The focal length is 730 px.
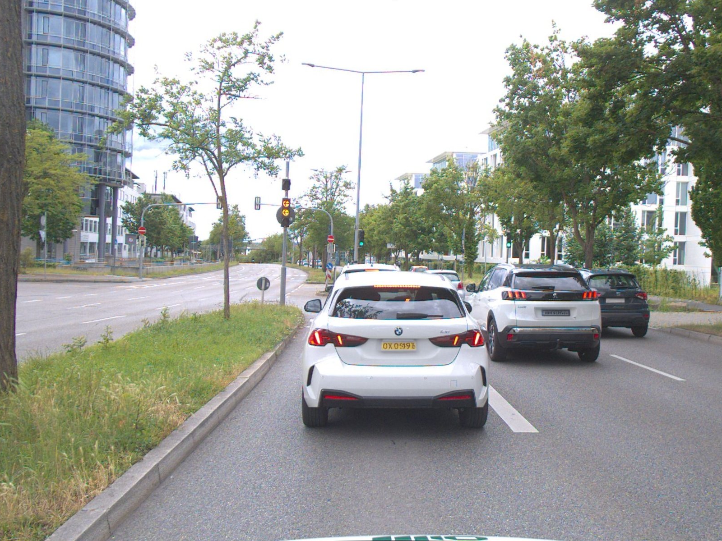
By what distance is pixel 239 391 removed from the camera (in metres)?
8.22

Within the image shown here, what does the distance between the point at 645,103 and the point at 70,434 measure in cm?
1885

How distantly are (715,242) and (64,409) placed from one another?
3267 cm

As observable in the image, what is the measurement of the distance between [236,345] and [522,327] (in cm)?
456

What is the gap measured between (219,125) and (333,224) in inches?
1955

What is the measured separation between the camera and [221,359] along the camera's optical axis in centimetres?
1024

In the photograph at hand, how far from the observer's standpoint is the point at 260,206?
58.4 meters

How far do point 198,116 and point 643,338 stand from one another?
10927 mm

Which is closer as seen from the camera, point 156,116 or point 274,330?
point 274,330

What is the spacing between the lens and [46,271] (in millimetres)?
56434

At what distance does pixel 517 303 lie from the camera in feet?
36.4

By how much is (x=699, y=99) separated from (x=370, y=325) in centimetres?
1595

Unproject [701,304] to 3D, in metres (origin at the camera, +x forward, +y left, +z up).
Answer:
(29.20, -13.90, -1.31)

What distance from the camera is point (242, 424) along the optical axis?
7.35m

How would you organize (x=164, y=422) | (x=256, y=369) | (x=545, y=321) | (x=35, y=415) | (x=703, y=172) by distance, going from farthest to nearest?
(x=703, y=172) → (x=545, y=321) → (x=256, y=369) → (x=164, y=422) → (x=35, y=415)

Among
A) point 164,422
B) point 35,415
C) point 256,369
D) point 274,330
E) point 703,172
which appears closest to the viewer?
point 35,415

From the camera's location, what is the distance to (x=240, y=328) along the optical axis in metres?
14.3

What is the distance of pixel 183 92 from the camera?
1556 cm

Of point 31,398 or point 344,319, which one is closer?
point 31,398

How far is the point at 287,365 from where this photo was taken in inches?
453

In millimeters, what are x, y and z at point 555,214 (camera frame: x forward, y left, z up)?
(39396, -10632, 2904)

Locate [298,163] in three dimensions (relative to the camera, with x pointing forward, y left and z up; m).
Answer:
(16.18, 1.38, 2.26)

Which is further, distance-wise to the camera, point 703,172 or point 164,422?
point 703,172
